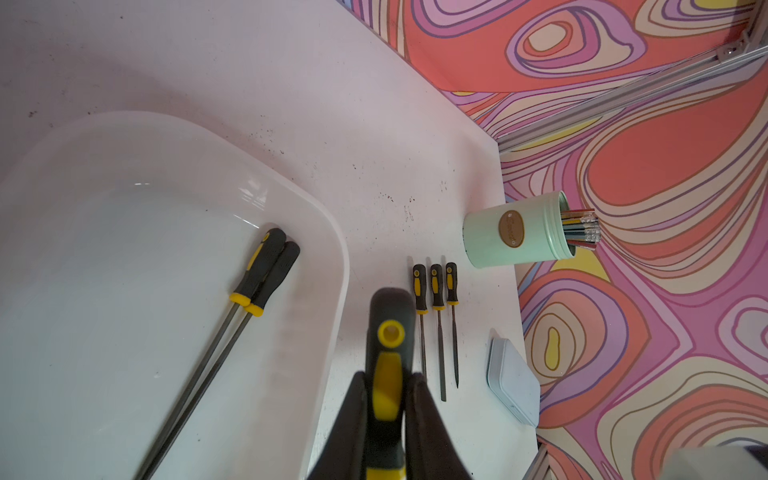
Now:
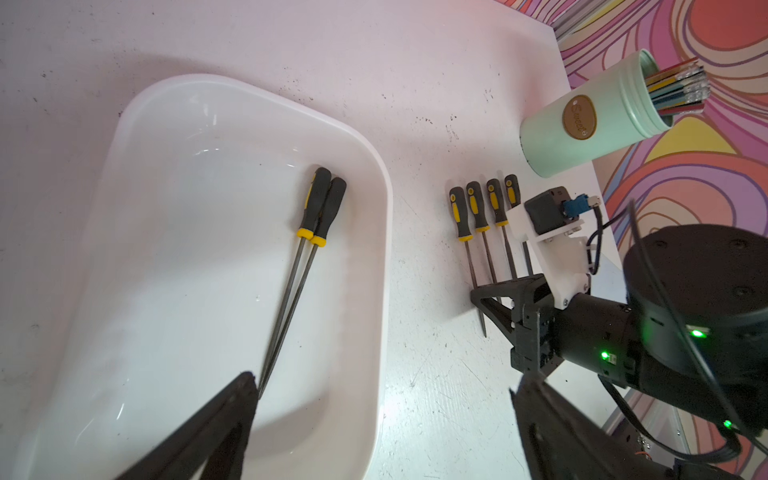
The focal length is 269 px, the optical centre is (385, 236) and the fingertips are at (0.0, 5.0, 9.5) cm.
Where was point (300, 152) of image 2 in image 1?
[257, 208]
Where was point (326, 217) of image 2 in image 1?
[269, 282]
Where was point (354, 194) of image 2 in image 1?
[306, 261]
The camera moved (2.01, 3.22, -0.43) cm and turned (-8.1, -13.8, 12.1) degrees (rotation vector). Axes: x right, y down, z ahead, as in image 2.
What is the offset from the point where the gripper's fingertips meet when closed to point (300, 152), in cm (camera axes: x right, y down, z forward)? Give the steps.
In image 1: (257, 208)
Lens distortion: small, but non-square pixels can throw off triangulation
Depth by eye ≈ 23.2 cm
Right of the camera ≈ -7.4 cm
Down from the camera ≈ -6.8 cm
Offset = (right, down, depth) - fingertips = (-7.4, -6.8, 23.2) - (0.0, 5.0, 9.5) = (-7.4, -11.8, 13.7) cm
Between the fingers? no
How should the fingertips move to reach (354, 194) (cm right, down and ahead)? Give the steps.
In image 1: (306, 261)
Lens distortion: small, but non-square pixels can throw off triangulation
Depth by eye ≈ 25.7 cm
Right of the camera ≈ -3.0 cm
Down from the camera ≈ -3.8 cm
Offset = (right, down, depth) - fingertips = (-3.0, -3.8, 25.7) - (0.0, 5.0, 9.5) = (-3.0, -8.8, 16.2) cm
Between the fingers? no
